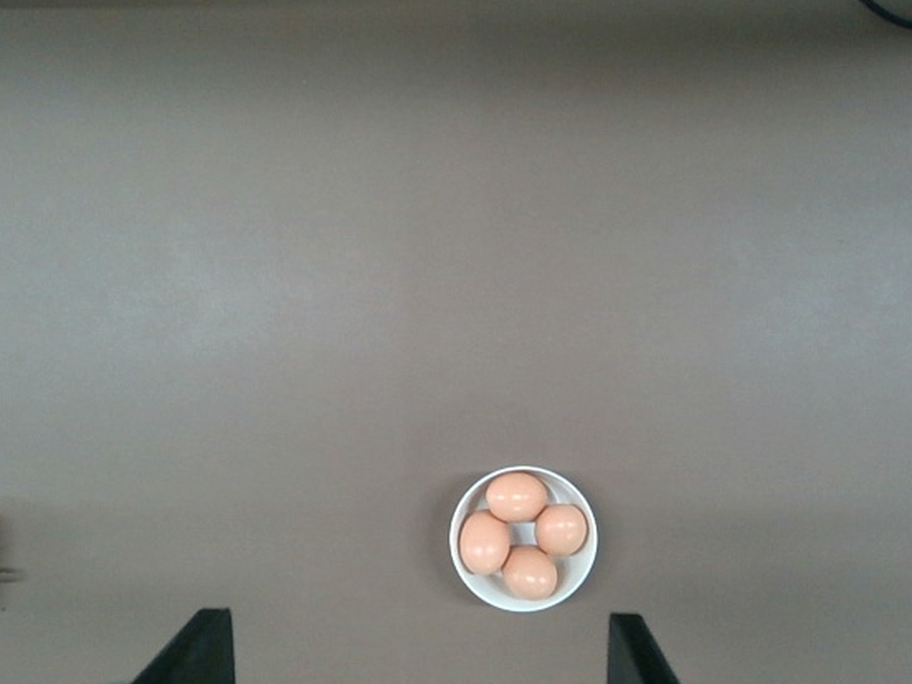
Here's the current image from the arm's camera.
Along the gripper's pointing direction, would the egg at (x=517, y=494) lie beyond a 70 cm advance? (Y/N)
N
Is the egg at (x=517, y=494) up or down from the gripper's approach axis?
It's down in the gripper's frame.
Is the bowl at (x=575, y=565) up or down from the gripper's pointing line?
It's down.
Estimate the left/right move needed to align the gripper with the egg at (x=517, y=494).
5.5 cm right, approximately.
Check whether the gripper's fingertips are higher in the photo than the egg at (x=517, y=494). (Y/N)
N.
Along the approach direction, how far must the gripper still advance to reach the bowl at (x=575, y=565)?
About 35.2 cm.
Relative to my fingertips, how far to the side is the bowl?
10.3 cm right or so.
